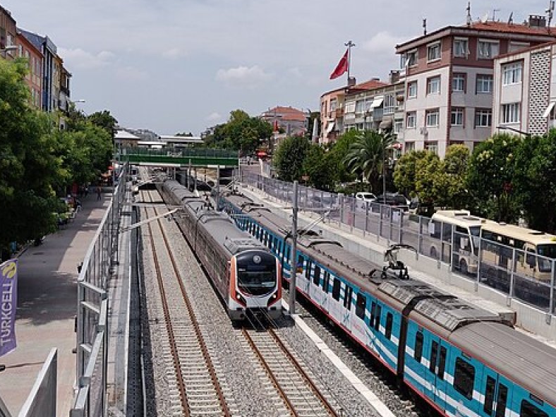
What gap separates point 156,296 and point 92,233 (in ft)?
63.8

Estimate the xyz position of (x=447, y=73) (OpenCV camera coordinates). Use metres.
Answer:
(11.45, -9.15, 51.79)

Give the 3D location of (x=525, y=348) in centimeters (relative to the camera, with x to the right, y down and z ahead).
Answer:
(444, 252, 1382)

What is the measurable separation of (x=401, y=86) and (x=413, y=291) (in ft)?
159

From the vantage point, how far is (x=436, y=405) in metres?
15.5

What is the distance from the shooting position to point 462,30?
51.3 meters

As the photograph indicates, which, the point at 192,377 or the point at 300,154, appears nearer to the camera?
the point at 192,377

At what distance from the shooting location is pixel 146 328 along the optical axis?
2414 centimetres

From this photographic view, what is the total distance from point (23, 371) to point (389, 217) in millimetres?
17540

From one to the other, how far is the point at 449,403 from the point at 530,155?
62.1ft

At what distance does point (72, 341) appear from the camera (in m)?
21.3

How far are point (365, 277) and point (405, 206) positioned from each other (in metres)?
29.4

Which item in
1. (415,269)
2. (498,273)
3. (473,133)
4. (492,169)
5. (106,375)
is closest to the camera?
(106,375)

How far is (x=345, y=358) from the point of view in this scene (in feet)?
69.0

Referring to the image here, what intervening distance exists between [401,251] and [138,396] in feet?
50.6

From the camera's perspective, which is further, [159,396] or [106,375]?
[159,396]

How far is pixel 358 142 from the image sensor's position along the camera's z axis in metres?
55.5

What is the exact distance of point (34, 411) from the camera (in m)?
6.81

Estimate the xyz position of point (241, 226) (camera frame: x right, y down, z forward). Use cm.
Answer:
(-199, 97, 4175)

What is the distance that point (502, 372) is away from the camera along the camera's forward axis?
1308cm

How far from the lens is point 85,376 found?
29.4 ft

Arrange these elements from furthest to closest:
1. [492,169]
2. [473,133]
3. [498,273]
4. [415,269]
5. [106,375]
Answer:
1. [473,133]
2. [492,169]
3. [415,269]
4. [498,273]
5. [106,375]

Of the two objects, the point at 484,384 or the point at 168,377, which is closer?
the point at 484,384
